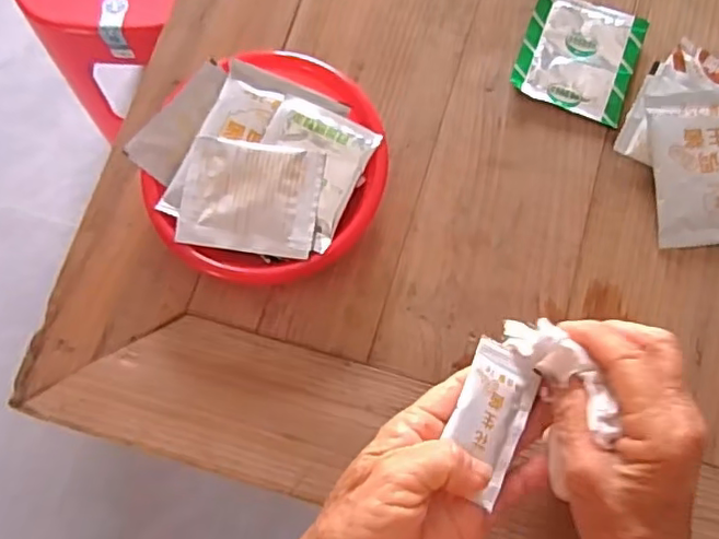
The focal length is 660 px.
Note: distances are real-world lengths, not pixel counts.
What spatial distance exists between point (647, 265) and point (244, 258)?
243 millimetres

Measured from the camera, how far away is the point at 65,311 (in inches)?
16.57

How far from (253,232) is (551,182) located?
0.184 m

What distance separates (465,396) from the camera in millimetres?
328

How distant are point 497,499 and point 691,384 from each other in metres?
0.141

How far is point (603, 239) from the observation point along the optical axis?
0.388 meters

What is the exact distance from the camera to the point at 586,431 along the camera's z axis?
29.5cm

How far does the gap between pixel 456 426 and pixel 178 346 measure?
17.9 cm

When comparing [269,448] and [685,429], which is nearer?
[685,429]

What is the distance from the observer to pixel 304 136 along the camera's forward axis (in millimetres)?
400

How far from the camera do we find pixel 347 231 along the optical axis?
0.392 metres

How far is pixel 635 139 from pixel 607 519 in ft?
0.755

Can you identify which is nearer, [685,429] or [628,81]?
[685,429]

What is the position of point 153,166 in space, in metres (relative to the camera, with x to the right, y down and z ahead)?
(-0.119, -0.062, 0.410)

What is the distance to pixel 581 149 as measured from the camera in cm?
40.1

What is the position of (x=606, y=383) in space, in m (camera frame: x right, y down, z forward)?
(0.118, 0.054, 0.298)

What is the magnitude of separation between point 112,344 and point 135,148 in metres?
0.118

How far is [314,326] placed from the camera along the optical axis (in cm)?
40.1

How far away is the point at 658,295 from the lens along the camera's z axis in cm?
37.7

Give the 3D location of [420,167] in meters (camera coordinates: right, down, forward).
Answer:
(0.041, -0.065, 0.412)
